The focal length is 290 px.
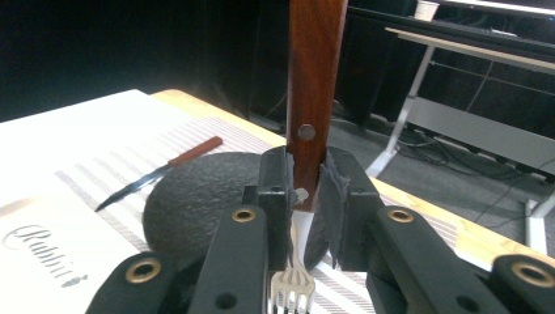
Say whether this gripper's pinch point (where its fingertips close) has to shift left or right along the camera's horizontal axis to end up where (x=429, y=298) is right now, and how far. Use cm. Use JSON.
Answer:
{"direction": "right", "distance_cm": 1.7}

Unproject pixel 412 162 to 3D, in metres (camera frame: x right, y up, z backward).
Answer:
(0.815, -0.038, -1.701)

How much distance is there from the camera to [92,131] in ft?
1.46

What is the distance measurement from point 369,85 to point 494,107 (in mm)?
674

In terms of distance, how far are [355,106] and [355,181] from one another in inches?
70.51

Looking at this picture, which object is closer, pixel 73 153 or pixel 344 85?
pixel 73 153

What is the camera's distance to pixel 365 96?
1652mm

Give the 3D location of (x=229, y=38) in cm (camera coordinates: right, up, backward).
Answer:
(-24.5, 61.4, -147.4)

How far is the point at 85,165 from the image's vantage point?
0.38 m

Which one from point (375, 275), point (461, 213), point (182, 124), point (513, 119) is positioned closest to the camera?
point (375, 275)

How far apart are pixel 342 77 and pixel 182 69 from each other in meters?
1.07

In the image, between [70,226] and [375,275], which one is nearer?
[375,275]

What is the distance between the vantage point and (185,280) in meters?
0.06

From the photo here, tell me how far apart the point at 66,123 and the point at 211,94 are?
3.955 ft

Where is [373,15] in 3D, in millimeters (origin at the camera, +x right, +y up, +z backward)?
(356, 522, -1042)

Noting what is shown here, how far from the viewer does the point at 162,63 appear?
125.7cm

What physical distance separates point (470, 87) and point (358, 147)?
68.0 cm

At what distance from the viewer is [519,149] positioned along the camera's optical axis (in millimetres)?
1338

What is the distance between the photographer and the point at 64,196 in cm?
32.6

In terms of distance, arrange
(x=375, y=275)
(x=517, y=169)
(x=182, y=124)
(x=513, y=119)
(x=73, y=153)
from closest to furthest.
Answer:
(x=375, y=275) < (x=73, y=153) < (x=182, y=124) < (x=513, y=119) < (x=517, y=169)

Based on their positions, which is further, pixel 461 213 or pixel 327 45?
pixel 461 213

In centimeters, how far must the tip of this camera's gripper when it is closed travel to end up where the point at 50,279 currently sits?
26.4

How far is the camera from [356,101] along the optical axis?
175.4 centimetres

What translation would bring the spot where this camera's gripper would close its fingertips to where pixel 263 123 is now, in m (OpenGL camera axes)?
(-0.088, 0.205, -1.600)

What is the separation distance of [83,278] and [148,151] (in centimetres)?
20.8

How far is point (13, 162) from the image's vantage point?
0.36 meters

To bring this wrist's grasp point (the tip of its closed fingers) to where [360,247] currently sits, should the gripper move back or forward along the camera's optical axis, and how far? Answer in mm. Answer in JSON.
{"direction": "back", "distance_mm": 34}
